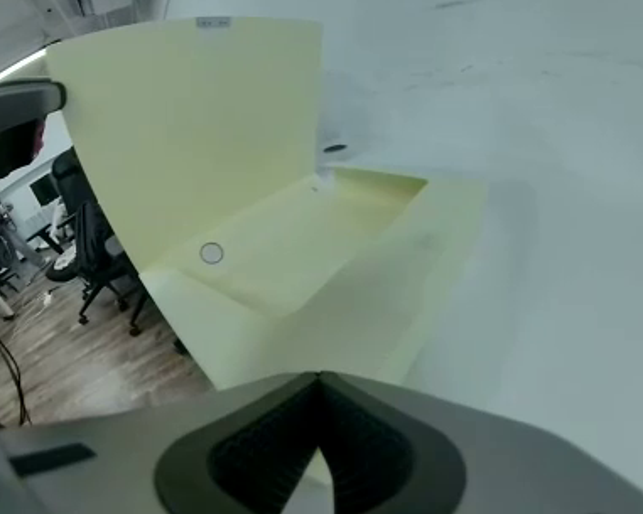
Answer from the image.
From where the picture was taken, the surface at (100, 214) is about 119.6 centimetres away.
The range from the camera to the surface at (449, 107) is 47.8 centimetres.
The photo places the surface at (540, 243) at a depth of 23.8 centimetres.
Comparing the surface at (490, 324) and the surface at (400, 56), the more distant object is the surface at (400, 56).
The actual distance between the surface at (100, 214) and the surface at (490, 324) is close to 176.4 centimetres.
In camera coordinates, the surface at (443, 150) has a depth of 53.5 centimetres.
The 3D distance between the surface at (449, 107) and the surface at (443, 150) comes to 10.1 centimetres.
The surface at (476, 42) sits 35.4 centimetres from the camera.
